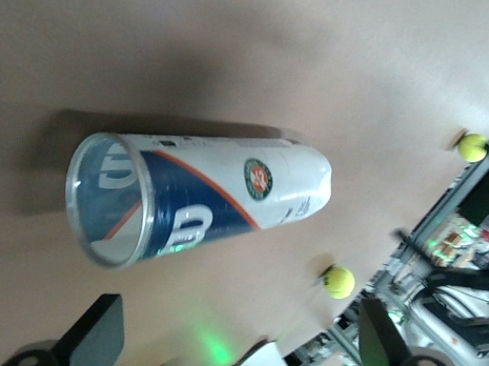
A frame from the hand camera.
is the gripper right of the can near (148,196)
Yes or no?
Yes
In the camera's picture, would you move the gripper up or down to point at the can near (148,196)?
Up
how far forward must the claw go to be level with the can near (148,196)
45 mm
